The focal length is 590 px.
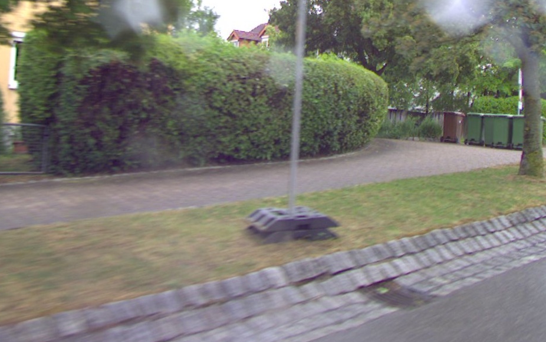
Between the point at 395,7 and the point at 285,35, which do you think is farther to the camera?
the point at 285,35

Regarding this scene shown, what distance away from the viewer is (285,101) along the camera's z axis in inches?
482

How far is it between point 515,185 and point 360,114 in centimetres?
633

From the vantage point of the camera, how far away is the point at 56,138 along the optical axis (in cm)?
932

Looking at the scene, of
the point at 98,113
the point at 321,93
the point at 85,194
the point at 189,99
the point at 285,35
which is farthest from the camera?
the point at 285,35

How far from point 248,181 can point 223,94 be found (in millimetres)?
2312

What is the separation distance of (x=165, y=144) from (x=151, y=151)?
0.93 feet

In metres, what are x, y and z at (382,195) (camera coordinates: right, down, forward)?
(1.35, 0.28, 7.55)

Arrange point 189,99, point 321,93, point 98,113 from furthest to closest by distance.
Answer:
point 321,93
point 189,99
point 98,113

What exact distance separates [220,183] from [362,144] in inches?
282

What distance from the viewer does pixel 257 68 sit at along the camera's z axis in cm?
1165

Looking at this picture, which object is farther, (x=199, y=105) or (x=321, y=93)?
(x=321, y=93)

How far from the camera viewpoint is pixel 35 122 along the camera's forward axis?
31.3 feet

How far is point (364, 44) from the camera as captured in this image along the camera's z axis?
901 inches

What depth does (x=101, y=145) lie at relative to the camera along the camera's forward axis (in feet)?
31.3

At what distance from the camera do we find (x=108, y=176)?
9.58 meters

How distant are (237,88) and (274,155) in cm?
191

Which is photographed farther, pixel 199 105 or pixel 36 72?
pixel 199 105

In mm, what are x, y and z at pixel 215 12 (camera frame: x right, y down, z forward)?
(-1401, -3713, 13946)

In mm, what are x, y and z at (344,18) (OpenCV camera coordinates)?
(2601, -5394, 21323)

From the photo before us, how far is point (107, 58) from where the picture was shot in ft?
29.8

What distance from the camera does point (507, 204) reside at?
295 inches

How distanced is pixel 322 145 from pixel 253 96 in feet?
10.1
